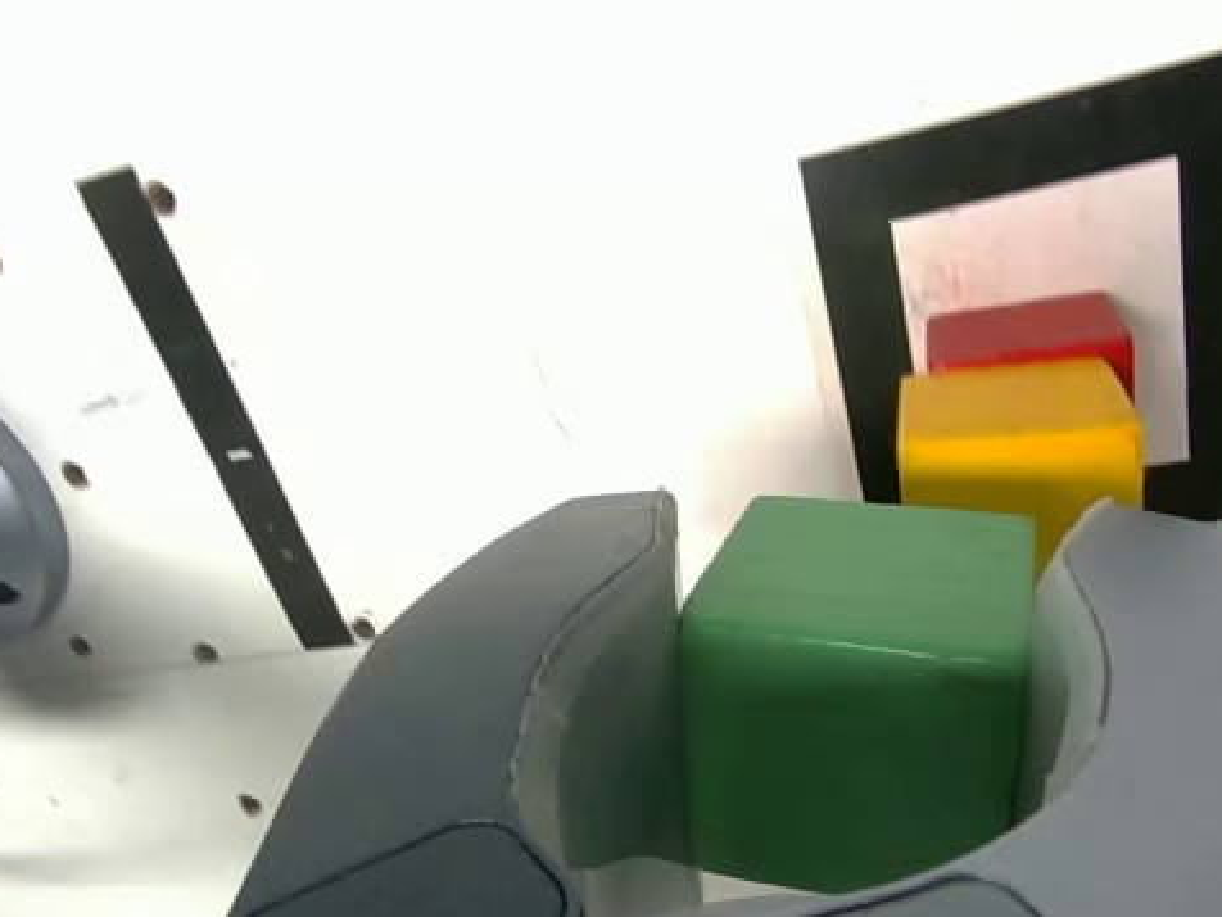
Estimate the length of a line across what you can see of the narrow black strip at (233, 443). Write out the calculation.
Actual size ≈ 14.9 cm
Edges: (103, 175), (332, 646)
Apparent size = √((332 − 103)² + (646 − 175)²) = 524 px
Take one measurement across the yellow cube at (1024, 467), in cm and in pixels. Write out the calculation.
Actual size ≈ 3.9 cm
Edges: (902, 478), (1143, 458)
Apparent size = √((1143 − 902)² + (478 − 458)²) = 242 px
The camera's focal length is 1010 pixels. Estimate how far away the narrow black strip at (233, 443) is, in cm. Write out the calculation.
Distance = focal length × actual size ÷ apparent size = 1010 × 14.9 ÷ 524 = 28.7 cm
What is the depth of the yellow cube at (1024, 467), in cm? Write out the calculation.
Distance = focal length × actual size ÷ apparent size = 1010 × 3.9 ÷ 242 = 16.3 cm
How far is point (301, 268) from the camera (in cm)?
26.7
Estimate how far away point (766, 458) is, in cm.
26.6
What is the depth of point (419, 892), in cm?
7.0
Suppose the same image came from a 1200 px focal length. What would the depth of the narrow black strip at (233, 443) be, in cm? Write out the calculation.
Distance = focal length × actual size ÷ apparent size = 1200 × 14.9 ÷ 524 = 34.1 cm
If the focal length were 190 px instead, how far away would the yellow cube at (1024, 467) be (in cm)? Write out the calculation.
Distance = focal length × actual size ÷ apparent size = 190 × 3.9 ÷ 242 = 3.1 cm
